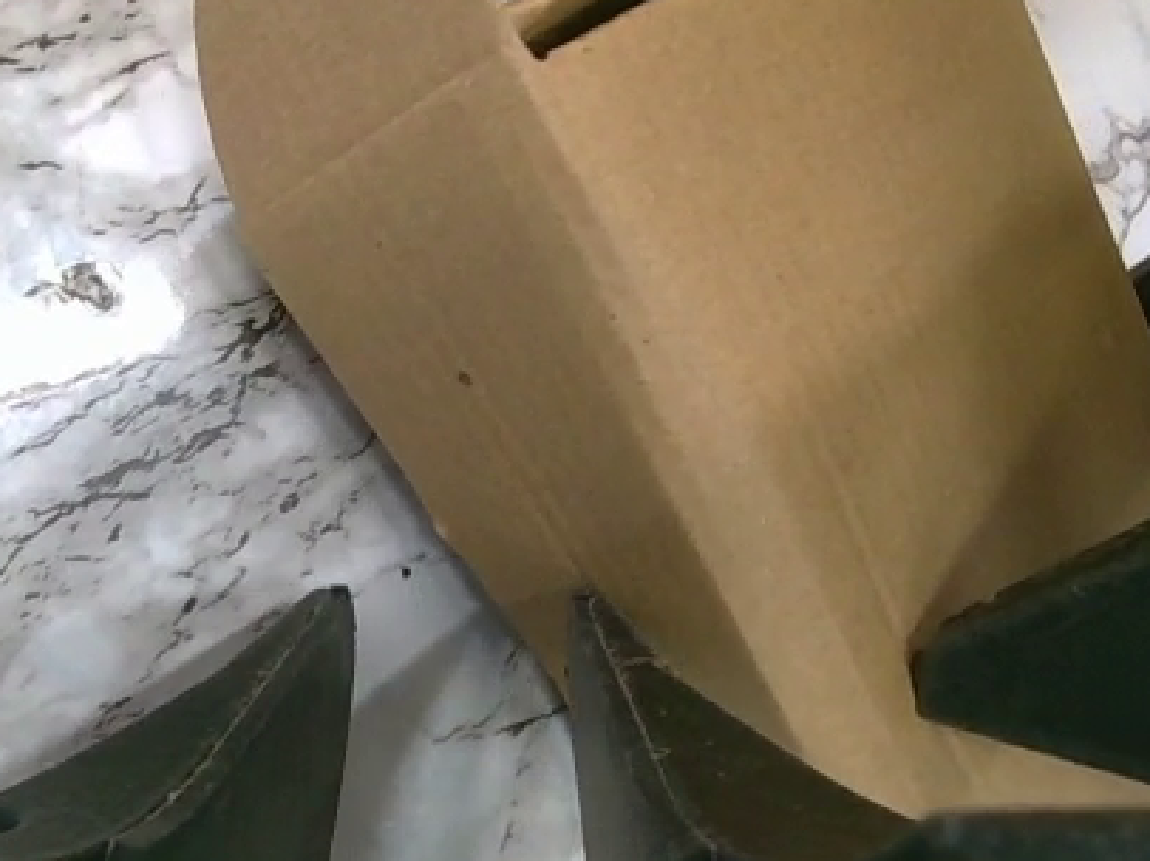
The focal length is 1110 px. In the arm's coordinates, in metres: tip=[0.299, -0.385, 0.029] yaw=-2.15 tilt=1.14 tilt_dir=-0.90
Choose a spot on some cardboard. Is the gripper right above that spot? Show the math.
Cardboard: pixel (701, 256)
Going straight down, the gripper lands at: (405, 624)
Error right in the picture ≈ 0.007 m
Error up in the picture ≈ 0.039 m
Picture right, in the arm's axes = (cos(yaw), sin(yaw)) = (cos(-2.15), sin(-2.15)) = (-0.547, -0.837)
Picture up, in the arm's axes = (-sin(yaw), cos(yaw)) = (0.837, -0.547)
Move = error right * picture right + error up * picture up = 0.007 * (-0.547, -0.837) + 0.039 * (0.837, -0.547) = (0.029, -0.027) m
Target = tip + move = (0.299, -0.385) + (0.029, -0.027) = (0.328, -0.412) m
Distance to move = sqrt(0.029^2 + (-0.027)^2) = 0.040 m
Lined up (within 0.02 m)? 0.040 >= 0.02, so no
